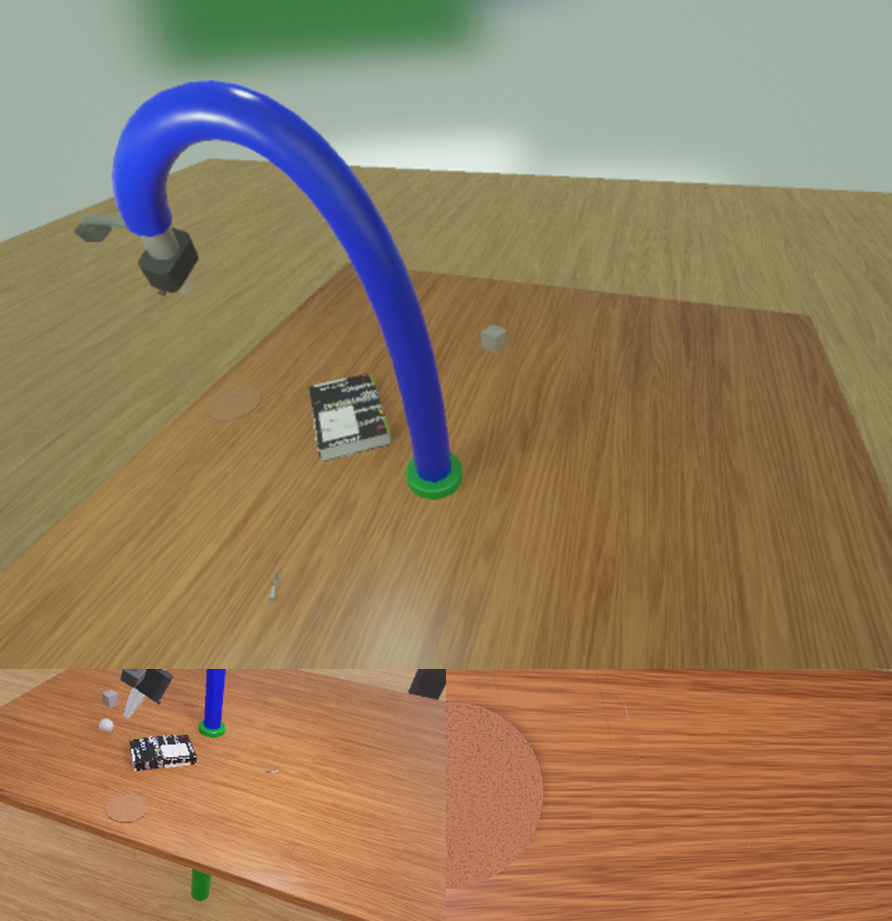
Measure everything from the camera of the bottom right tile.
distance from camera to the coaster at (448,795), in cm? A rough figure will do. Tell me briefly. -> The camera is separated from the coaster at (448,795) by 36 cm.
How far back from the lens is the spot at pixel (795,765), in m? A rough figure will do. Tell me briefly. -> The spot at pixel (795,765) sits 0.47 m from the camera.
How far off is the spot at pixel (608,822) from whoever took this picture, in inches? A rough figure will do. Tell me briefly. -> The spot at pixel (608,822) has a depth from the camera of 16 in.
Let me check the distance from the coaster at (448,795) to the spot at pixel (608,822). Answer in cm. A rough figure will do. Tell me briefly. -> Straight-line distance, the coaster at (448,795) to the spot at pixel (608,822): 10 cm.
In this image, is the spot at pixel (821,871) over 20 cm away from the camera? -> yes
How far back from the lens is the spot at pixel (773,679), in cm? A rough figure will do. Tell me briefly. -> From the lens, the spot at pixel (773,679) is about 46 cm away.
